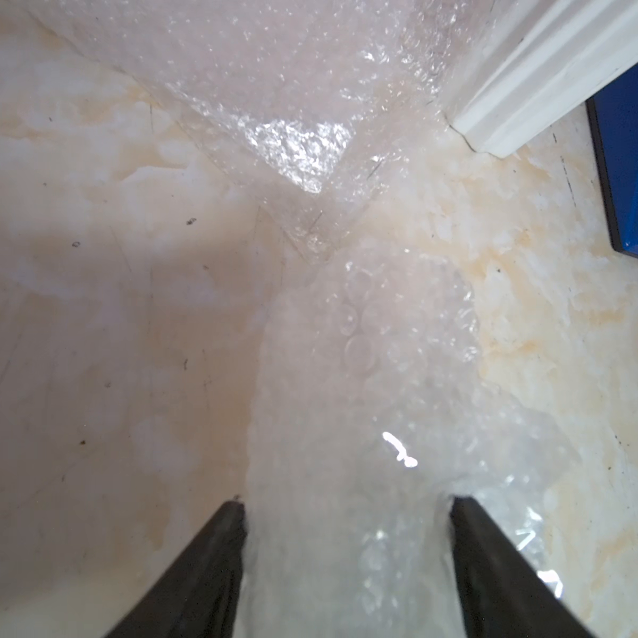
Looking at the gripper, is the bubble wrap sheet at (306, 83) off to its left or its right? Answer: left
Compute the depth of the bubble wrap sheet at (306, 83) in camera coordinates. Use centimeters. Roughly is fine. Answer: 16 centimetres
